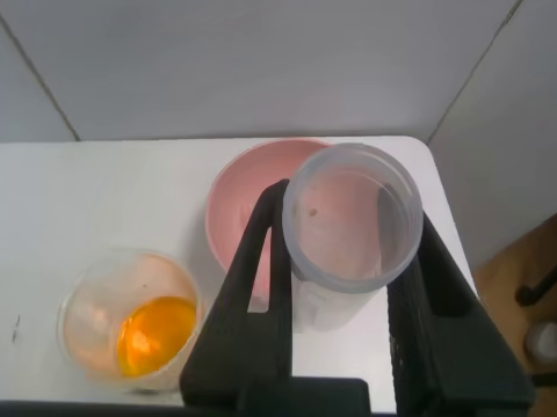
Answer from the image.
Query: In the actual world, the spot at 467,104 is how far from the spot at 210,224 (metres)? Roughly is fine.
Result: Approximately 0.32 m
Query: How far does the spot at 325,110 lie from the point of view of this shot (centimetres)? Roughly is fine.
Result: Approximately 40 cm
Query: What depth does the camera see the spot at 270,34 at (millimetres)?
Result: Approximately 313 mm
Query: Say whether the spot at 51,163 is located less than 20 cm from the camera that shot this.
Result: No
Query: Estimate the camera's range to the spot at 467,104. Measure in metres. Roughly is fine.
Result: Approximately 0.41 m
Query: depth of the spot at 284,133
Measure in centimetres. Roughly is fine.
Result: Approximately 43 cm
